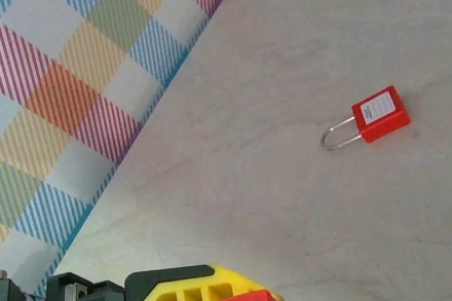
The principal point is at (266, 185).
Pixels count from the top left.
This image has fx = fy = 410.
- Please provide the camera-relative position of the padlock as an (x, y, z) triple in inches, using the convention x right, y up, z backward.
= (4.2, 2.6, -14.9)
